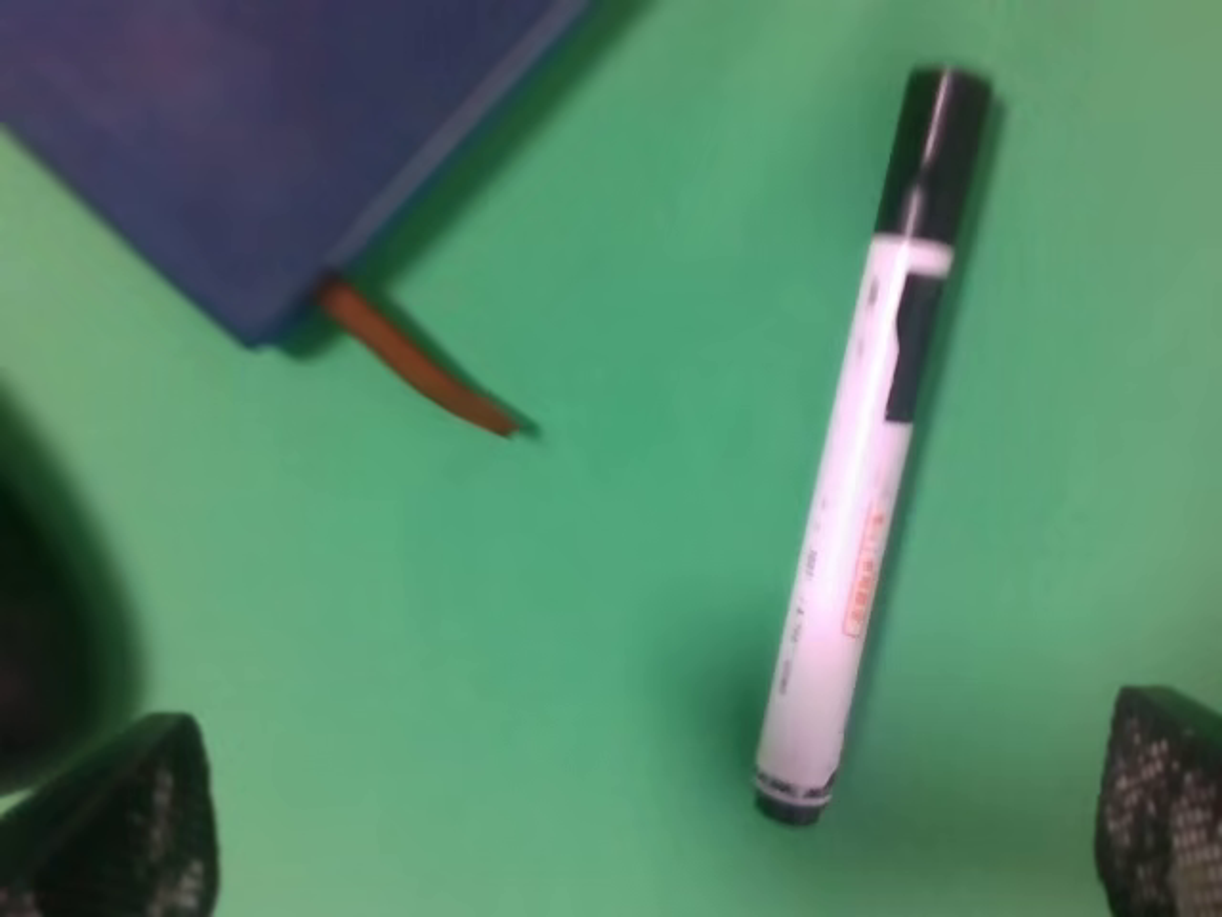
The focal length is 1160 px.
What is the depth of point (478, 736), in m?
0.24
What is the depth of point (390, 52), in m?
0.22
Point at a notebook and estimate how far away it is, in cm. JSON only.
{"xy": [249, 134], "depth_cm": 22.0}
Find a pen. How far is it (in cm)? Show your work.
Pixel: (860, 461)
Edges: (783, 822), (954, 69)
Size in the image = sqrt((954 - 783)**2 + (822 - 69)**2) = 772 px
Physical size ~ 14.7 cm
Distance from the camera = focal length * physical size / size in the image = 1160 * 14.7 / 772 = 22.1 cm
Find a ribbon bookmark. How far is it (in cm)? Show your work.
Pixel: (413, 363)
Edges: (321, 286), (504, 436)
Size in the image = sqrt((504 - 321)**2 + (436 - 286)**2) = 237 px
Physical size ~ 4.5 cm
Distance from the camera = focal length * physical size / size in the image = 1160 * 4.5 / 237 = 22.0 cm
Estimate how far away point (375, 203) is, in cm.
22.1
